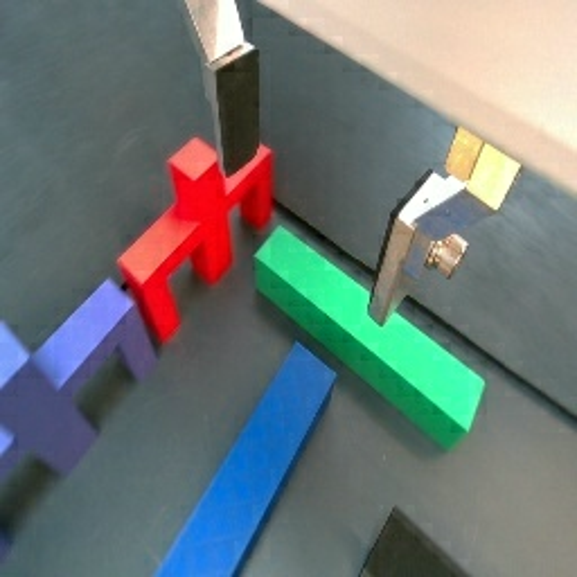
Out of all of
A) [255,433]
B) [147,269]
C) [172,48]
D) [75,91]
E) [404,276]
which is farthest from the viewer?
[172,48]

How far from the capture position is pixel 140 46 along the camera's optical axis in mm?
343

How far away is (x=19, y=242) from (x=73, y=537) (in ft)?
0.589

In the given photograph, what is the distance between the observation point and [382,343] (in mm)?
280

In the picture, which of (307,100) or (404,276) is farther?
(307,100)

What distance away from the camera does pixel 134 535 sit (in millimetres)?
249

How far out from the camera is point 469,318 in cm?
31.6

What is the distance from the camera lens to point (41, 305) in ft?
0.989

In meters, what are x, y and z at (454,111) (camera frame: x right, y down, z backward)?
(0.031, -0.024, -0.063)

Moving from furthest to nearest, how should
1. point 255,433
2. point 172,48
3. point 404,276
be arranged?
point 172,48 > point 255,433 > point 404,276

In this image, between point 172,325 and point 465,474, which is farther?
point 172,325

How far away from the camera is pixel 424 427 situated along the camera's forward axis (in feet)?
0.925

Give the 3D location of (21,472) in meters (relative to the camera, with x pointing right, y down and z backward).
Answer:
(-0.198, 0.104, -0.266)

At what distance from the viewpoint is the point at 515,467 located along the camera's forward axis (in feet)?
0.900

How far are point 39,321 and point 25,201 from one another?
76mm

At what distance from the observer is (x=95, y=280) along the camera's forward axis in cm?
33.0

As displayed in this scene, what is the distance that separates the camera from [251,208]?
0.371 metres

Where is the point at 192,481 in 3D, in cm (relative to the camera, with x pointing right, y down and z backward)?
(-6.7, 10.8, -26.6)

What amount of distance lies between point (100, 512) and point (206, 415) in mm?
90

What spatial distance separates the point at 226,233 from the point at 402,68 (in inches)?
10.87

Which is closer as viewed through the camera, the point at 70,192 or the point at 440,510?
the point at 440,510

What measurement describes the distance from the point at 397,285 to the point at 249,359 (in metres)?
0.204

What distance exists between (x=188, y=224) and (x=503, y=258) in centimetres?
27.0
